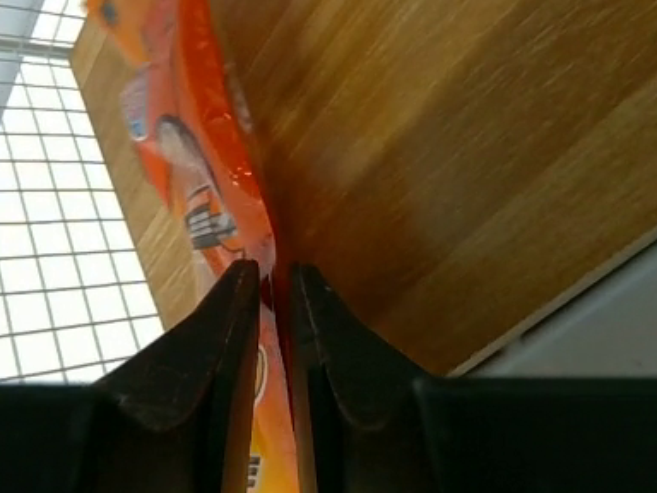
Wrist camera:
The camera is separated from the spot at x=532, y=233 by 12.3 centimeters.
Of the spot at x=459, y=214 and the spot at x=21, y=274, the lower depth value goes to the spot at x=459, y=214.
The camera sees the spot at x=165, y=41 at a depth of 16.8 centimeters.
From the look of it, the spot at x=223, y=29 is 18.5 centimeters from the camera.
The distance between the lens and the spot at x=50, y=370 is 19.3 centimeters.
A straight line from the spot at x=21, y=274 to the spot at x=223, y=29 would be 9.7 centimeters long.
From where the picture was taken, the spot at x=397, y=264 is about 14.5 centimeters away.
Straight-line distance, the spot at x=459, y=214 to the spot at x=165, y=41: 8.9 centimeters.
